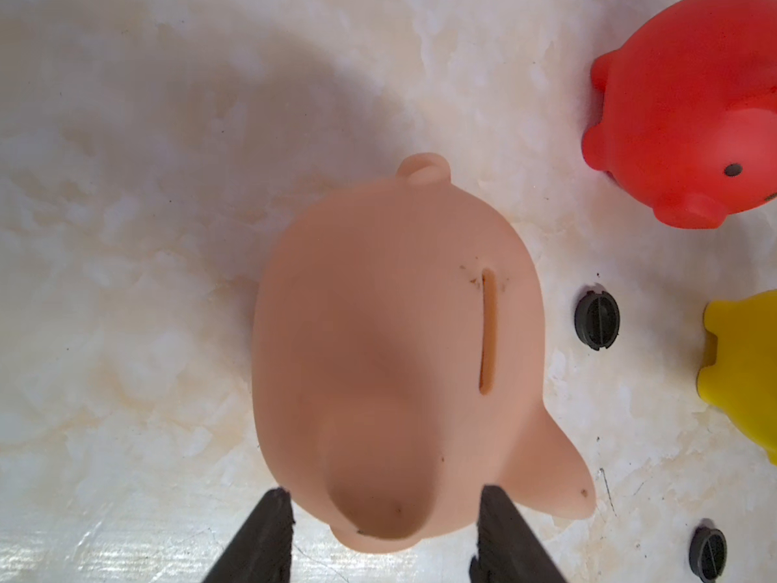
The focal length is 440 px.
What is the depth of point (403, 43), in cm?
22.4
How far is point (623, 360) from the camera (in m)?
0.30
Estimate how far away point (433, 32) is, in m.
0.23
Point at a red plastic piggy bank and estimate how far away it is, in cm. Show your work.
Pixel: (714, 128)
Edges: (673, 5), (748, 209)
Size in pixels = √((748 − 673)² + (209 − 5)²) = 217 px
Physical size ≈ 10.9 cm
Depth = focal length × physical size ÷ size in pixels = 440 × 10.9 ÷ 217 = 22.1 cm
